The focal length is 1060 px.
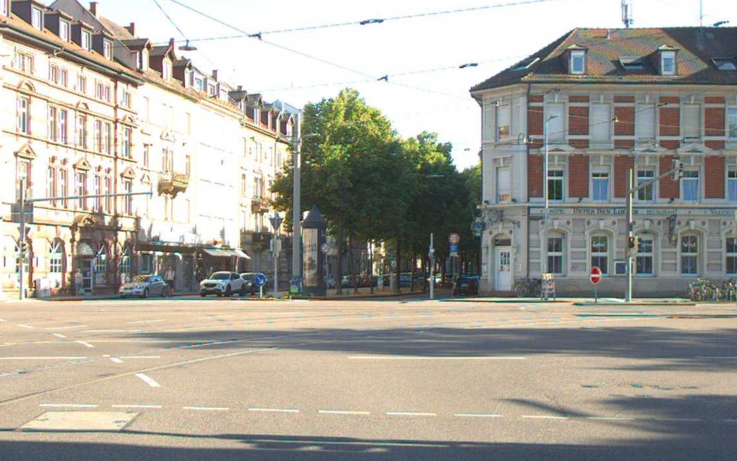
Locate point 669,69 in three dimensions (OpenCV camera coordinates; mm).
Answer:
(16791, -8543, 60417)

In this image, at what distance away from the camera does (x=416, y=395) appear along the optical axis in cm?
1223

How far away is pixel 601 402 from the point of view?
1199cm

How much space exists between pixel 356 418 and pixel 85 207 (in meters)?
61.0

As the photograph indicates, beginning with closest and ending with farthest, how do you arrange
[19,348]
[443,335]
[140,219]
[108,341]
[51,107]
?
[19,348], [108,341], [443,335], [51,107], [140,219]

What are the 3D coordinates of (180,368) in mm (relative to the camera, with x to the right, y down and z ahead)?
(-2613, 1815, 14466)

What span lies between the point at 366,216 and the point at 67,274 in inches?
830

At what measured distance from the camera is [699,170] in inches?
2344

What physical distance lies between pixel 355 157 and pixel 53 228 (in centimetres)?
1996

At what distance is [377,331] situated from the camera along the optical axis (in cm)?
2284

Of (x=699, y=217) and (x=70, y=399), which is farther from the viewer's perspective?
(x=699, y=217)

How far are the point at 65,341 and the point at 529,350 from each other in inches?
331

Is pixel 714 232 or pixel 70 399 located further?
pixel 714 232

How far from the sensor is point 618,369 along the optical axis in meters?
15.5

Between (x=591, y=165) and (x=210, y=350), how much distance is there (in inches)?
1759

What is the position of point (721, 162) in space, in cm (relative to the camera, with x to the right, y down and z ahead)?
(1938, -357, 5953)

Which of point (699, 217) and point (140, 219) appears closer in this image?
point (699, 217)

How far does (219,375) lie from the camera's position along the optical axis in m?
13.7

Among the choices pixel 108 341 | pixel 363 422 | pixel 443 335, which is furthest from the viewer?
pixel 443 335

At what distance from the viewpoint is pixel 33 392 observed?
11609mm

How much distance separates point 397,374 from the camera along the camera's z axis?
1433 centimetres

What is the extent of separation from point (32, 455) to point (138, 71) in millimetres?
70990

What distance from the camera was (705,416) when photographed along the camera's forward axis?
36.6ft
